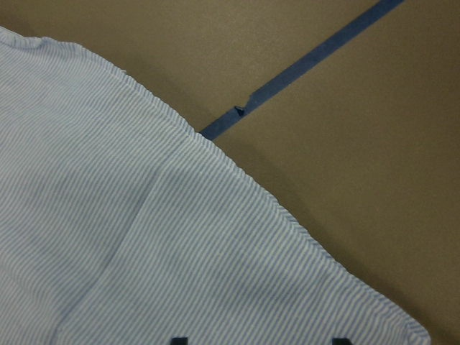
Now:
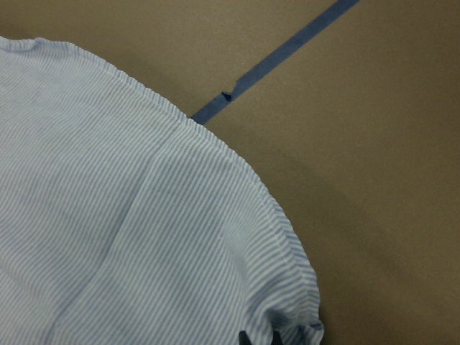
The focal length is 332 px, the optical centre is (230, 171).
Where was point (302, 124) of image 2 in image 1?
[313, 145]
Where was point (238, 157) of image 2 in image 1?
[245, 175]
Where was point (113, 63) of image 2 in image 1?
[121, 68]
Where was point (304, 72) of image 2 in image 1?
[318, 91]
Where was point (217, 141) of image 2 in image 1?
[225, 157]
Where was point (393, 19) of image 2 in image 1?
[412, 41]
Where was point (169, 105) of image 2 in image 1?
[178, 117]
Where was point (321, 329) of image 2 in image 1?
out of view
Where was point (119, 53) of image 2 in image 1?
[131, 57]
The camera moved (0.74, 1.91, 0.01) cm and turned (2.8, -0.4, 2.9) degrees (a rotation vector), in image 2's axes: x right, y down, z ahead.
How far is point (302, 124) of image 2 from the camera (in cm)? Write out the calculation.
Match in image 1: (313, 145)
Lens distortion: small
With the camera's turn undone = (313, 145) rotated by (-2.8, 0.4, -2.9) degrees = (314, 157)
Shift in y = 157 - 124 = 33 px
Pixels from centre = 157 - 171 = -14 px
Depth = (focal length × move down - pixels from centre × move ahead) / shift = (332 × 1.91 - (-14) × 0.01) / 33 = (634.12 - (-0.14)) / 33 = 634.26 / 33 = 19.2 cm
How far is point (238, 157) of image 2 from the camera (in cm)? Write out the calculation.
Match in image 1: (245, 175)
Lens distortion: small
With the camera's turn undone = (245, 175) rotated by (-2.8, 0.4, -2.9) degrees = (248, 190)
Shift in y = 190 - 157 = 33 px
Pixels from centre = 190 - 171 = 19 px
Depth = (focal length × move down - pixels from centre × move ahead) / shift = (332 × 1.91 - 19 × 0.01) / 33 = (634.12 - 0.19) / 33 = 633.93 / 33 = 19.2 cm
